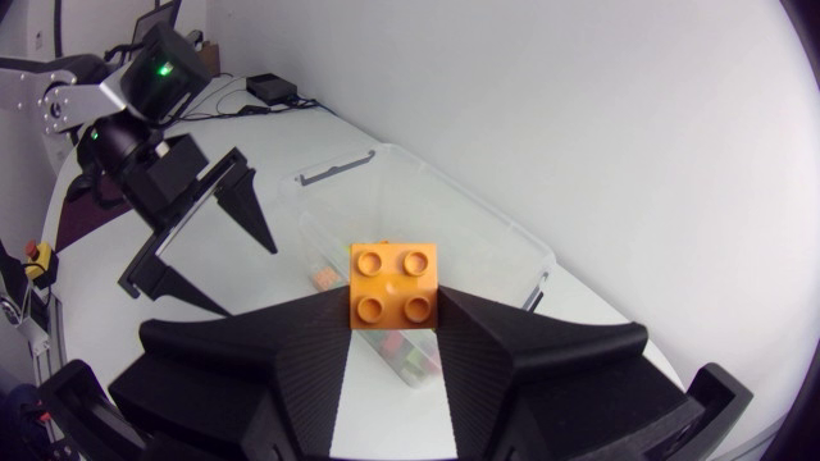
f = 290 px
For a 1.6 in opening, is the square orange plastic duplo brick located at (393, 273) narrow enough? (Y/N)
Y

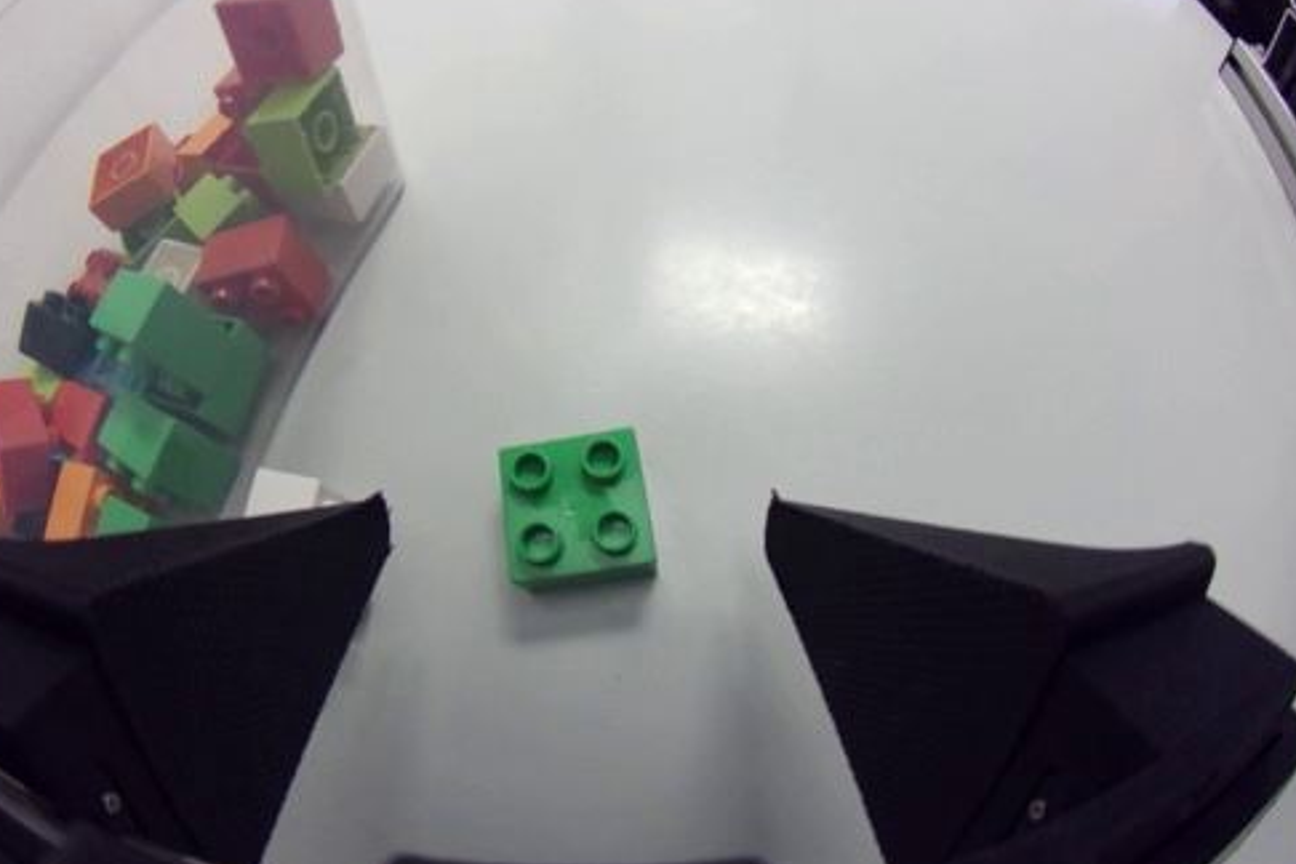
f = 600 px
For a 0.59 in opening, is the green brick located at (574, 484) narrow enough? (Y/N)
N

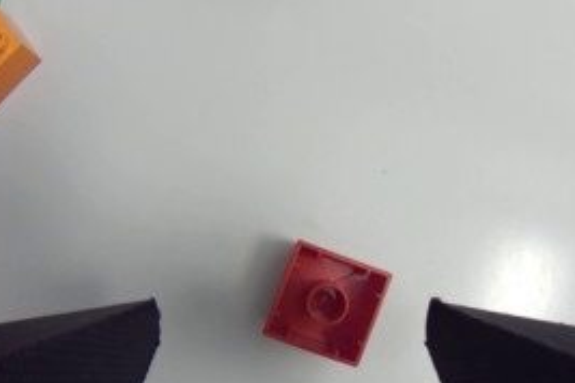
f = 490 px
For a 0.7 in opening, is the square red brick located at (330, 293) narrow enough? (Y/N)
N

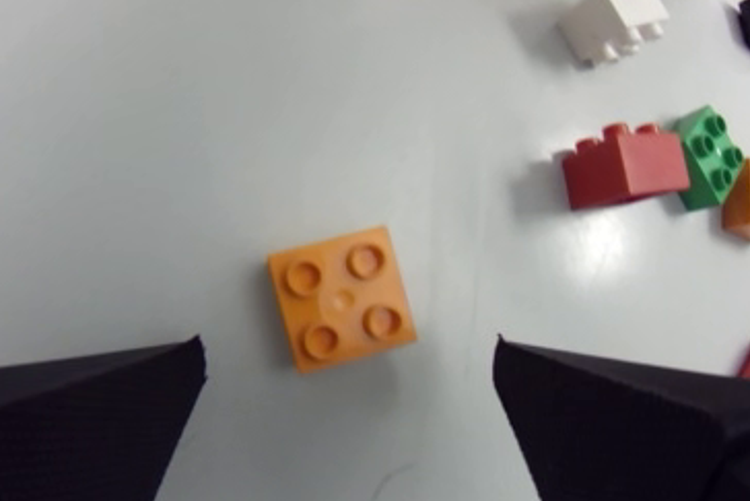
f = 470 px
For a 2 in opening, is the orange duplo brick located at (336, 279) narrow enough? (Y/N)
Y

